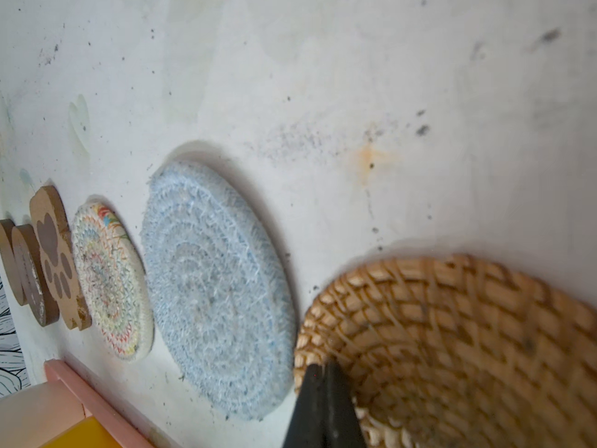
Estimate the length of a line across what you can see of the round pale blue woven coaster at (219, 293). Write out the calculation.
Actual size ≈ 10.7 cm
Edges: (188, 161), (248, 418)
Apparent size = sqrt((248 - 188)^2 + (418 - 161)^2) = 264 px
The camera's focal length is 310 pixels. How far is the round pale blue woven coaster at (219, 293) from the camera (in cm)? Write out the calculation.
Distance from the camera = focal length * actual size / apparent size = 310 * 10.7 / 264 = 12.6 cm
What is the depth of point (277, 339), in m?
0.110
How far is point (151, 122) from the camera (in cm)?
14.6
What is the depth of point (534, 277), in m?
0.064
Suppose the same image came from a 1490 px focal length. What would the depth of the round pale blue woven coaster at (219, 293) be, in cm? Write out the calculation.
Distance from the camera = focal length * actual size / apparent size = 1490 * 10.7 / 264 = 60.4 cm
